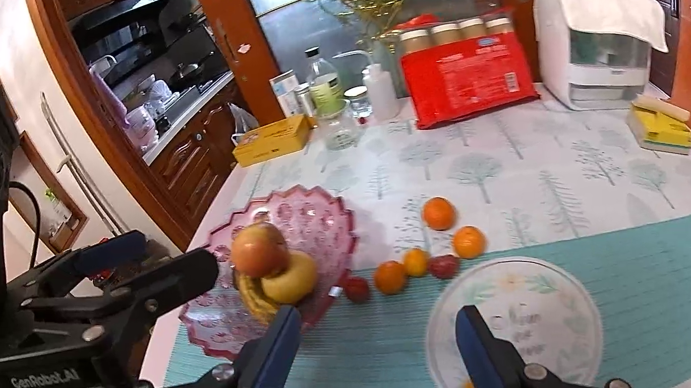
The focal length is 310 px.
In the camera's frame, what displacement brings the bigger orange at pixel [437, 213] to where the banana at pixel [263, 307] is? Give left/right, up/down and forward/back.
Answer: left by 21.5cm, down by 11.4cm, back by 5.4cm
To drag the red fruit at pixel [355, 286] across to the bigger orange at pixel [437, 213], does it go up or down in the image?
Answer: up
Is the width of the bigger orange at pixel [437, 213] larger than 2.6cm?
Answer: yes
